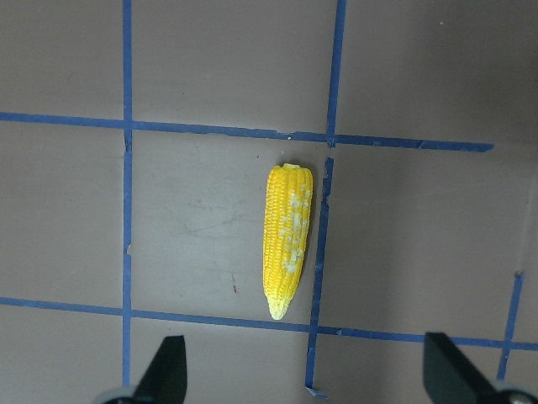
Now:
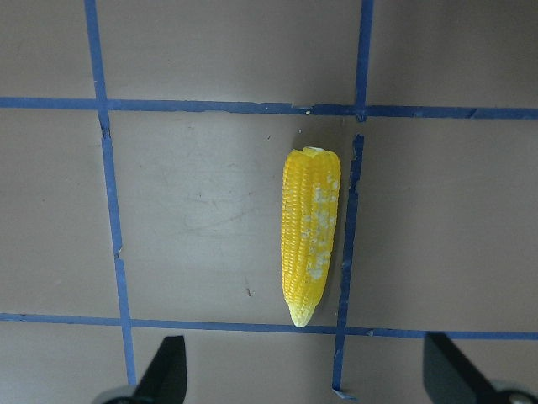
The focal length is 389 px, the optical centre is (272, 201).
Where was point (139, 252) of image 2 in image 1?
[145, 248]
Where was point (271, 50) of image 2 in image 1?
[262, 89]
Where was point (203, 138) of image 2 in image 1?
[205, 155]
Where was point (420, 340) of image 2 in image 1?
[385, 341]
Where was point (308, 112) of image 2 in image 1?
[289, 138]
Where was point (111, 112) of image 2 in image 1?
[134, 131]
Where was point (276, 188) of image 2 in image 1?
[262, 198]
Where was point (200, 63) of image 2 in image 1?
[207, 96]
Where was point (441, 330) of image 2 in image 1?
[401, 332]
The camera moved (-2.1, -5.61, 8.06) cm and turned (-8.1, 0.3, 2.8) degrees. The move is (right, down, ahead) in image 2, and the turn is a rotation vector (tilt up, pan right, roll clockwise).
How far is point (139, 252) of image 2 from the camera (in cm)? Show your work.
Match in image 1: (145, 248)
Lens distortion: small
Without the rotation = (145, 248) rotated by (8.1, -0.3, -2.8) degrees = (145, 199)
Shift in y = 199 − 252 = -53 px
Pixels from centre = 199 − 201 = -2 px
Depth = (focal length × move down − pixels from centre × move ahead) ÷ shift = (389 × (-5.61) − (-2) × 8.06) ÷ (-53) = (-2182.29 − (-16.12)) ÷ (-53) = -2166.17 ÷ (-53) = 40.9 cm
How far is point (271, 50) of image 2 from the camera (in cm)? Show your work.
Match in image 1: (262, 89)
Lens distortion: small
Without the rotation = (262, 89) rotated by (8.1, -0.3, -2.8) degrees = (252, 27)
Shift in y = 27 − 50 = -23 px
Pixels from centre = 27 − 201 = -174 px
Depth = (focal length × move down − pixels from centre × move ahead) ÷ shift = (389 × (-5.61) − (-174) × 8.06) ÷ (-23) = (-2182.29 − (-1402.44)) ÷ (-23) = -779.85 ÷ (-23) = 33.9 cm
